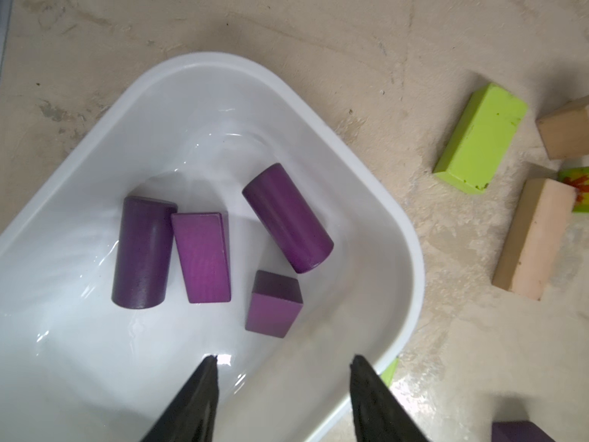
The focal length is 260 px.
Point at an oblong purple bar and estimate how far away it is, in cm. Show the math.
Pixel: (202, 257)
Endpoints: (180, 260), (227, 255)
Size in pixels = √((227 - 180)² + (260 - 255)²) = 47 px
Actual size ≈ 2.9 cm
Depth = focal length · actual size / size in pixels = 260 · 2.9 / 47 = 16.0 cm
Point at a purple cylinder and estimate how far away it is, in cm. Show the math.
Pixel: (143, 253)
Endpoints: (136, 308), (151, 199)
Size in pixels = √((151 - 136)² + (308 - 199)²) = 110 px
Actual size ≈ 6.0 cm
Depth = focal length · actual size / size in pixels = 260 · 6.0 / 110 = 14.2 cm
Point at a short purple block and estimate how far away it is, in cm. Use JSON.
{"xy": [274, 305], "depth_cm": 14.8}
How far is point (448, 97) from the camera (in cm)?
17.5
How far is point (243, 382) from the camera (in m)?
0.184
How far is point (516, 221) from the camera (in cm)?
17.8
